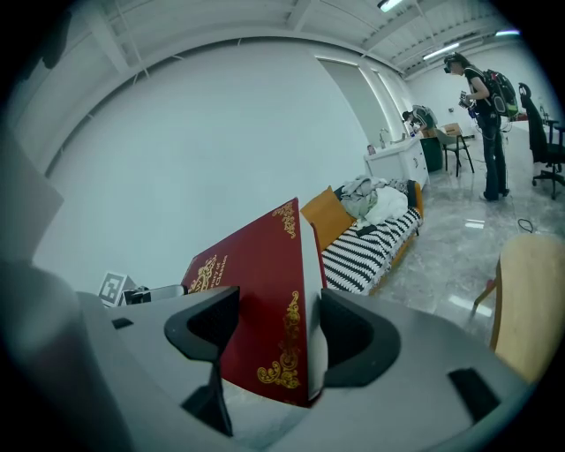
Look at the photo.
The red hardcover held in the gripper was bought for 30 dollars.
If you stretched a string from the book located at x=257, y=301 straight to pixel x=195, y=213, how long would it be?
40.3in
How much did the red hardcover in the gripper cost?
It cost 30 dollars.
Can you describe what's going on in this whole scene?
A gripper holds a dark red hardcover with gold decoration in a bright, white-walled room. Behind it is a low seat or bed with a striped cover and a pile of fabric, and farther back people wearing backpacks stand near white cabinets and chairs. The floor is shiny and grey, and the view is curved by a wide-angle lens.
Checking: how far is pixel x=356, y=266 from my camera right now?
27.2in
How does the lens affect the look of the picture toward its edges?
The wide-angle lens bends straight lines into curves and leaves the corners dark.
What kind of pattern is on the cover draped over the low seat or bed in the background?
It has a black and white striped pattern.
